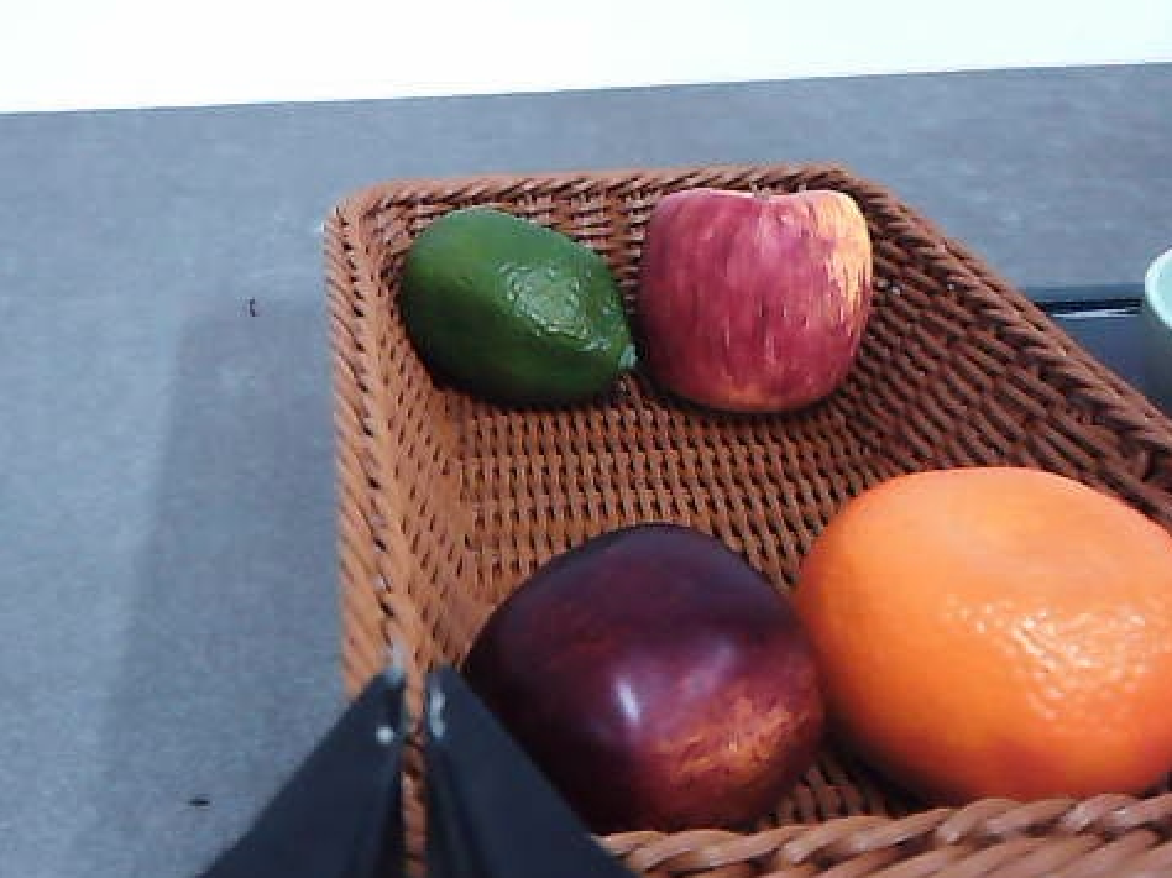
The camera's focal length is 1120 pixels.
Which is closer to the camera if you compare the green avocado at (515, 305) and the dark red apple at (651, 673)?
dark red apple
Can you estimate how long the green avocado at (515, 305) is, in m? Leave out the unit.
0.083
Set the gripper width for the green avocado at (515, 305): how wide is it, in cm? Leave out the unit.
5.9
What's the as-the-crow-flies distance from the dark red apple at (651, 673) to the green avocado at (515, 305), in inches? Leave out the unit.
6.7
